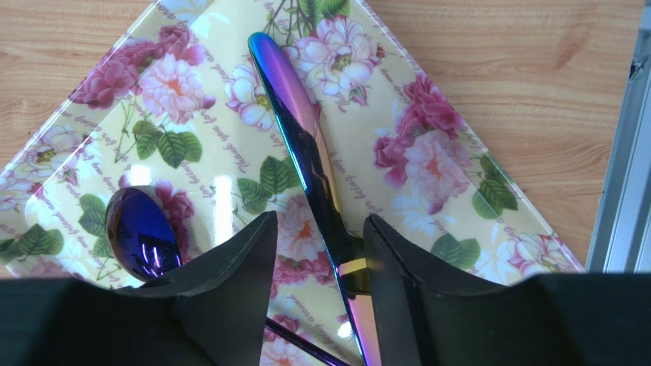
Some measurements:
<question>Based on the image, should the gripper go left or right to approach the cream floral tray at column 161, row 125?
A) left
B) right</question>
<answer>A</answer>
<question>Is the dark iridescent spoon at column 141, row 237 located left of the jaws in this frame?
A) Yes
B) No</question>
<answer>A</answer>
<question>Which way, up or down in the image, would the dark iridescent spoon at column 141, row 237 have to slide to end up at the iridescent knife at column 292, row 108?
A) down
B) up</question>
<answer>B</answer>
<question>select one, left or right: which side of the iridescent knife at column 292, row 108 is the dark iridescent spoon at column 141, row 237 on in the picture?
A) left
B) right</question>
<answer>A</answer>
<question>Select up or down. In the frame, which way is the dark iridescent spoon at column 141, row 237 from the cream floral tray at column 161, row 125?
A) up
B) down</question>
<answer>B</answer>
